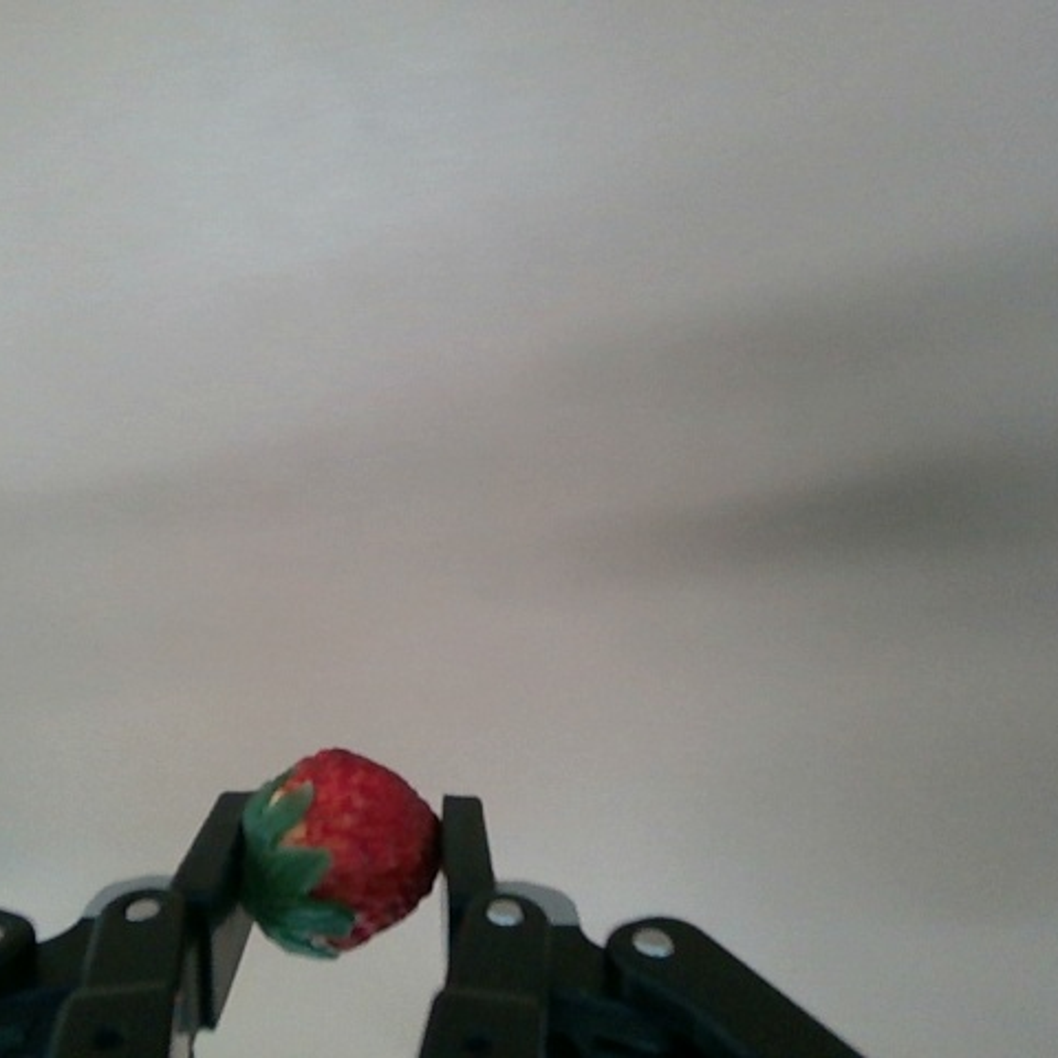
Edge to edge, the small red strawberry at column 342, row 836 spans 3 cm.
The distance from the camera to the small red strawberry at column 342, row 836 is 14 cm.
